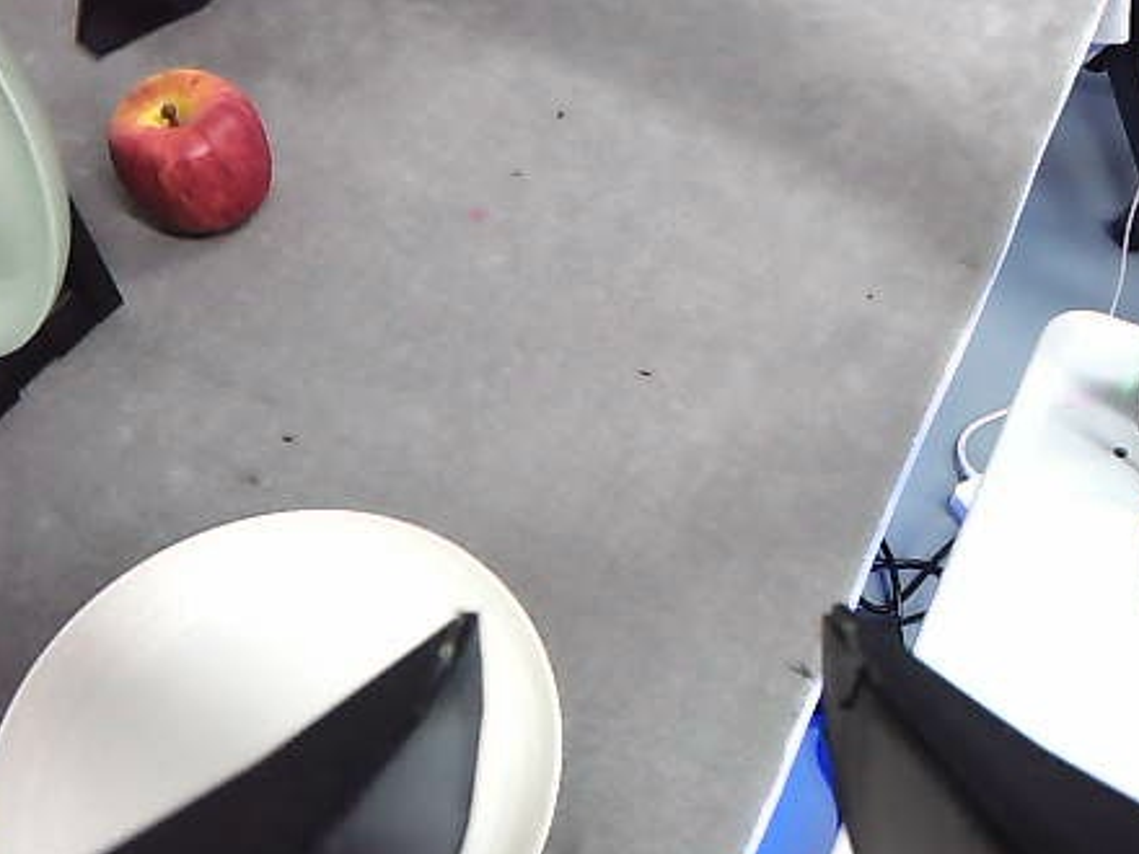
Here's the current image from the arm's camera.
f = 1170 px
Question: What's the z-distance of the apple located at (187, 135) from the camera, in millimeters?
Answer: 551 mm

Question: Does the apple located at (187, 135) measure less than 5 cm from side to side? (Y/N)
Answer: N

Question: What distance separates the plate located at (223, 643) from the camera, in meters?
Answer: 0.465 m

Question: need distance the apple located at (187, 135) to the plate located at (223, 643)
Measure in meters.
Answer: 0.241 m

